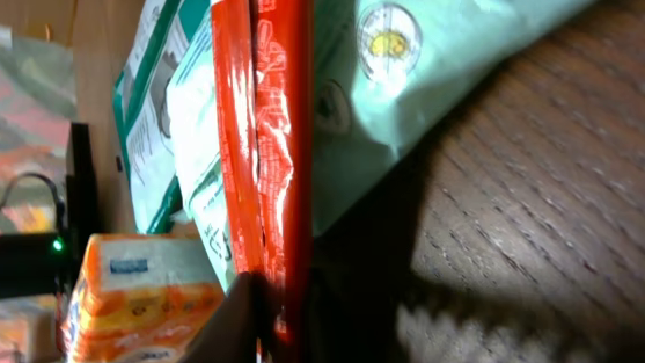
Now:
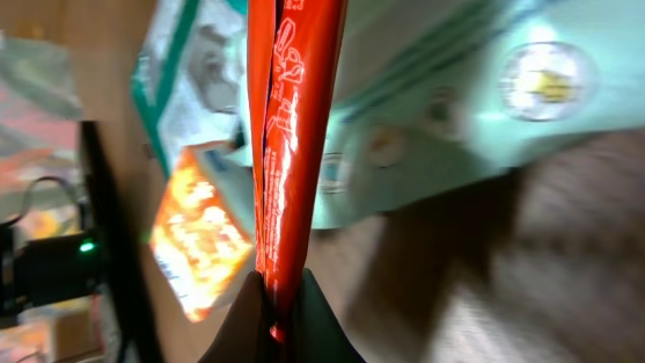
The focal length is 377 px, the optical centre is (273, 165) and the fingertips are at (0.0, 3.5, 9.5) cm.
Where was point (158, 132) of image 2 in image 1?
[126, 147]
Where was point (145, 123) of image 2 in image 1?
[119, 135]
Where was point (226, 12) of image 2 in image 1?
[183, 42]
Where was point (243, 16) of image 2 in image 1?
[196, 45]
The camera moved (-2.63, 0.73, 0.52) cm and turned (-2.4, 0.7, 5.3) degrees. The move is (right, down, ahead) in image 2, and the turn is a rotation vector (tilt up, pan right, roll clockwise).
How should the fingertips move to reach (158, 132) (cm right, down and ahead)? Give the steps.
In image 1: (126, 147)
Lens distortion: small
Corrected for the turn = (126, 147) rotated by (2.4, -0.7, -5.3) degrees = (119, 145)
Disparity in x = 119 - 158 = -39 px
Pixels from centre = 119 - 273 = -154 px
Depth = (focal length · move right - pixels from centre · move ahead) / disparity = (377 · (-2.63) - (-154) · 0.52) / (-39) = (-991.51 - (-80.08)) / (-39) = -911.43 / (-39) = 23.4 cm
Right of the camera = (x - centre x) · depth / focal length = (158 - 273) · 23.4 / 377 = -7.1 cm
Down from the camera = (y - centre y) · depth / focal length = (132 - 165) · 23.4 / 377 = -2.0 cm
From the fingertips = (right, down, depth) - fingertips = (-7.1, -2.0, 23.4) - (0.0, 3.5, 9.5) = (-7.1, -5.5, 13.9) cm
Between the fingers? no
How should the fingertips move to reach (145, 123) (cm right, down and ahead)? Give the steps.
In image 1: (119, 135)
Lens distortion: small
Corrected for the turn = (119, 135) rotated by (2.4, -0.7, -5.3) degrees = (110, 134)
Disparity in x = 110 - 145 = -35 px
Pixels from centre = 110 - 273 = -163 px
Depth = (focal length · move right - pixels from centre · move ahead) / disparity = (377 · (-2.63) - (-163) · 0.52) / (-35) = (-991.51 - (-84.76)) / (-35) = -906.75 / (-35) = 25.9 cm
Right of the camera = (x - centre x) · depth / focal length = (145 - 273) · 25.9 / 377 = -8.8 cm
Down from the camera = (y - centre y) · depth / focal length = (123 - 165) · 25.9 / 377 = -2.9 cm
From the fingertips = (right, down, depth) - fingertips = (-8.8, -2.9, 25.9) - (0.0, 3.5, 9.5) = (-8.8, -6.4, 16.4) cm
Between the fingers? no
